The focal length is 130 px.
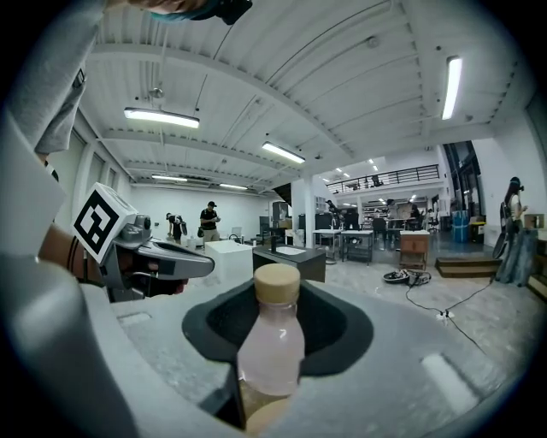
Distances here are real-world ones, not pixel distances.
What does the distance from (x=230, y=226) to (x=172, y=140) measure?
4.239m

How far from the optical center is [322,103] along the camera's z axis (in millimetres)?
1625

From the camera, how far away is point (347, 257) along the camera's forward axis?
10.641ft

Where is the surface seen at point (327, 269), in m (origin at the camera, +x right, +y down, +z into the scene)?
(1.147, 1.233, 2.665)

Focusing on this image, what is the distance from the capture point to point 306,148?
3.023 m

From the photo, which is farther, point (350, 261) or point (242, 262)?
point (350, 261)

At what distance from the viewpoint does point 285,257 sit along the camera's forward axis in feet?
3.861

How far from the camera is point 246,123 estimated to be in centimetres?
211.1

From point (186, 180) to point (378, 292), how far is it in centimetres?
626.2

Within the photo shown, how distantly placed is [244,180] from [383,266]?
203.70 inches

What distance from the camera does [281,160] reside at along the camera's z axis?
145.72 inches

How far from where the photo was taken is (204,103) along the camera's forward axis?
1.521 m

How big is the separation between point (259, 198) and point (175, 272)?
648.5 cm

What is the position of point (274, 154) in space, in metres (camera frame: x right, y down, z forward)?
(-0.052, -1.633, 3.346)

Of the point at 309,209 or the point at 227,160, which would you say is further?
the point at 309,209

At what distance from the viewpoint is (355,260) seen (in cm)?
304.3

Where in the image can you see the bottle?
[271,346]

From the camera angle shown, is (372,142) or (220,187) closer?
(372,142)
